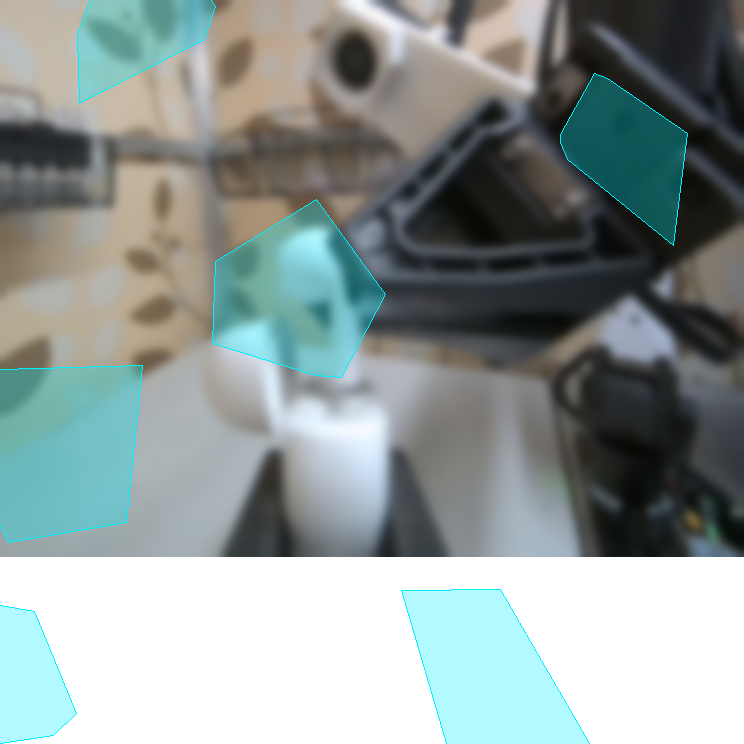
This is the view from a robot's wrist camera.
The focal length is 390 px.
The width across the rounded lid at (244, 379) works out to 2.0 cm.
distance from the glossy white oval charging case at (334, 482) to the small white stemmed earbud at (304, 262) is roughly 4.0 cm
